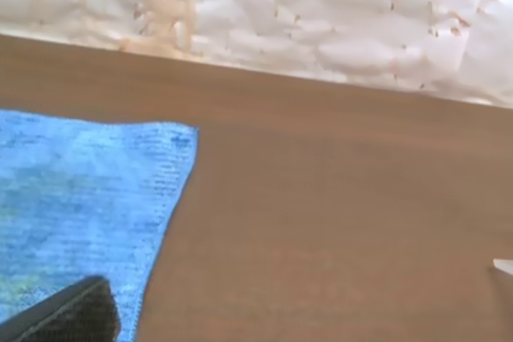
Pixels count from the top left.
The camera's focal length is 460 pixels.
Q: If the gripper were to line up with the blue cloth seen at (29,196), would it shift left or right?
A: Left, judging by the image.
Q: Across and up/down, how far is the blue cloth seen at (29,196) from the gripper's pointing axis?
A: Move 23.2 centimeters left and 11.7 centimeters down.
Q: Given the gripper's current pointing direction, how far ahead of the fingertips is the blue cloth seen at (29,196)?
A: The blue cloth seen at (29,196): 19.4 centimeters.
